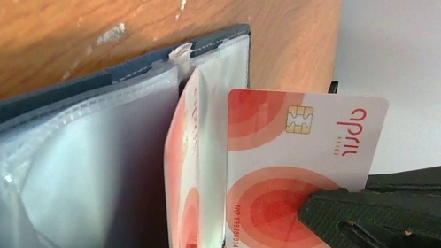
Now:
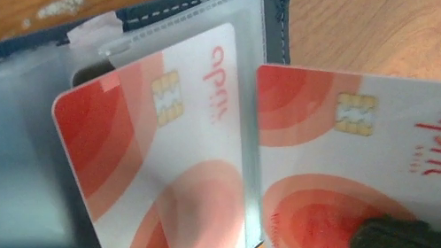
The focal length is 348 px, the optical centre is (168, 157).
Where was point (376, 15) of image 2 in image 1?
[270, 44]
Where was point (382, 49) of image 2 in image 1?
[273, 69]
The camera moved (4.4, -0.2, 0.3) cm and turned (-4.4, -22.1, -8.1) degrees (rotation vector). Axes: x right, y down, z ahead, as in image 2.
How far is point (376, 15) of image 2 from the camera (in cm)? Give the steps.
In image 1: (270, 44)
Lens distortion: small
Without the rotation = (270, 44) rotated by (4.4, 22.1, 8.1) degrees = (474, 13)
Shift in x = 474 - 376 = 98 px
Pixels from centre = 474 - 168 = 306 px
Depth = (focal length × move right - pixels from centre × move ahead) / shift = (348 × 4.4 - 306 × 0.3) / 98 = (1531.2 - 91.8) / 98 = 1439.4 / 98 = 14.7 cm
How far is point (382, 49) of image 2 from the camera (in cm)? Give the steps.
In image 1: (273, 69)
Lens distortion: small
Without the rotation = (273, 69) rotated by (4.4, 22.1, 8.1) degrees = (472, 46)
Shift in x = 472 - 382 = 90 px
Pixels from centre = 472 - 168 = 304 px
Depth = (focal length × move right - pixels from centre × move ahead) / shift = (348 × 4.4 - 304 × 0.3) / 90 = (1531.2 - 91.2) / 90 = 1440 / 90 = 16.0 cm
